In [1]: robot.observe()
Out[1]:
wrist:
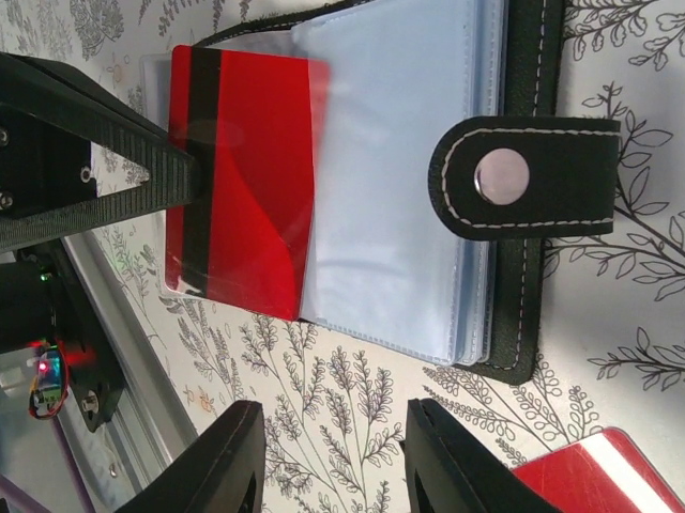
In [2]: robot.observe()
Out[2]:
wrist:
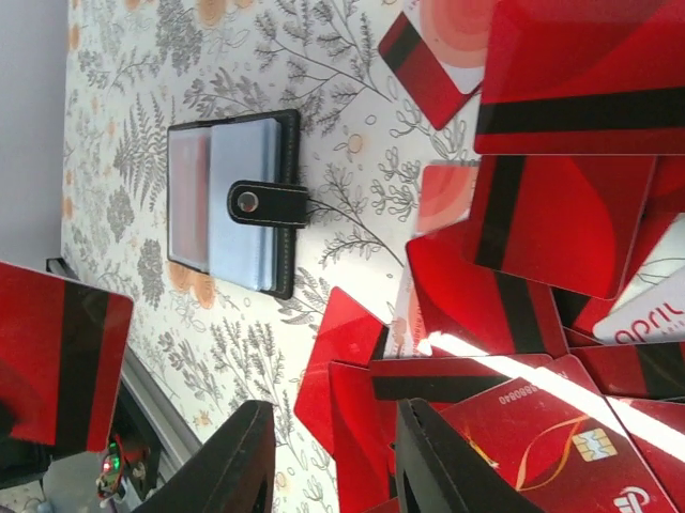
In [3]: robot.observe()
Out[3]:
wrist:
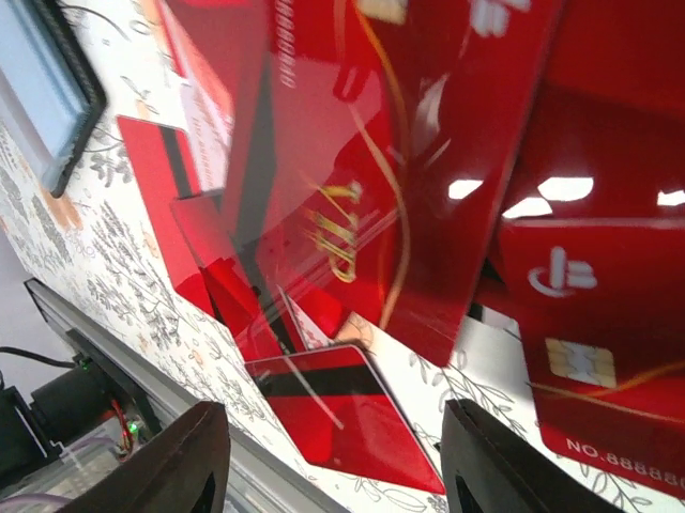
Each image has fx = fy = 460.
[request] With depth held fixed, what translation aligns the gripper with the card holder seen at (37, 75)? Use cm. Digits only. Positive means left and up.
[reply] (13, 6)
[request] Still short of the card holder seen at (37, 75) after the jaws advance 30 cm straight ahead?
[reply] no
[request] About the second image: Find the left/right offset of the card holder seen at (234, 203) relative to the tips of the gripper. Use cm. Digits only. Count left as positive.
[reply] 5
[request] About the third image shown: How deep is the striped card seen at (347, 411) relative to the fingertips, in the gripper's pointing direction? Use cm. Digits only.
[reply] 5
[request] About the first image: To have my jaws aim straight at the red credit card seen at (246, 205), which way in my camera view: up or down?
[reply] up
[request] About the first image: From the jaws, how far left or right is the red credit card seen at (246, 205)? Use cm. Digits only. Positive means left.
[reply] 3
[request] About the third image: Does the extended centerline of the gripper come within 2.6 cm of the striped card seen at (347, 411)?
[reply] no
